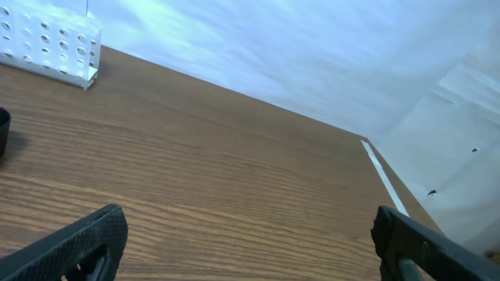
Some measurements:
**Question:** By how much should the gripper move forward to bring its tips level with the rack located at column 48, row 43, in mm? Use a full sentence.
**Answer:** Only counting the approach direction, the rack located at column 48, row 43 is forward of the fingertip plane by 305 millimeters.

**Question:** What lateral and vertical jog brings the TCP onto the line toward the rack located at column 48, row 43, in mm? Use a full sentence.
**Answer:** Lining up the fingers on the rack located at column 48, row 43 means moving them 290 millimeters left and 28 millimeters up.

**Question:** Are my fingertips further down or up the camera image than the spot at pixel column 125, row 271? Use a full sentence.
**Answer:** In the camera image, the fingertips appear further up.

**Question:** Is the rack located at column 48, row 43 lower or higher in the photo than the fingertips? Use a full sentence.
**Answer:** The rack located at column 48, row 43 is higher in the photo.

